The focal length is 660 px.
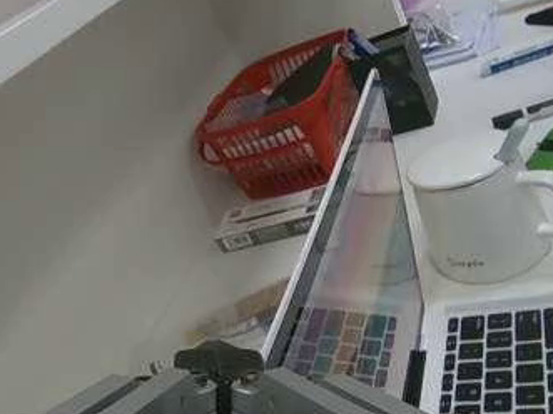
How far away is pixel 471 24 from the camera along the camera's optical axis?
103.6cm

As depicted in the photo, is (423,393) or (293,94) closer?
(423,393)

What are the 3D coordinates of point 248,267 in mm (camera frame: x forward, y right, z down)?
(721, -33, 67)

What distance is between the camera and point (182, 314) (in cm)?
69.4

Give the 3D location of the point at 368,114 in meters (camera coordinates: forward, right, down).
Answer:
(0.400, 0.053, -0.055)

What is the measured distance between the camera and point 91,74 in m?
0.687

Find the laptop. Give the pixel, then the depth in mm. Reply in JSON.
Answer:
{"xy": [515, 369], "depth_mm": 453}

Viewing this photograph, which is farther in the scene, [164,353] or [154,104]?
[154,104]

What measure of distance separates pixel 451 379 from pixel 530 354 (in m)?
0.052

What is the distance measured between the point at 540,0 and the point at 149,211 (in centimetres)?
66.6

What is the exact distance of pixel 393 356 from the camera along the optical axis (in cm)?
41.4

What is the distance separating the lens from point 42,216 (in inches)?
22.97

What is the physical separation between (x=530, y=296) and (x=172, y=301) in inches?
14.65

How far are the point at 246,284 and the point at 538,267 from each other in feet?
0.924

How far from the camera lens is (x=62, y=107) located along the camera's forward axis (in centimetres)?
63.8

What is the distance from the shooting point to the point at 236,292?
2.261 ft

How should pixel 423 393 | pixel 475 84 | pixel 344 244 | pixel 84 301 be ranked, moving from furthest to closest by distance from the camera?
pixel 475 84
pixel 84 301
pixel 423 393
pixel 344 244

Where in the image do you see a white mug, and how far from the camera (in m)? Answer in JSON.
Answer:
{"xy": [487, 222], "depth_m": 0.518}

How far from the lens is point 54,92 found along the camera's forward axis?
2.067ft
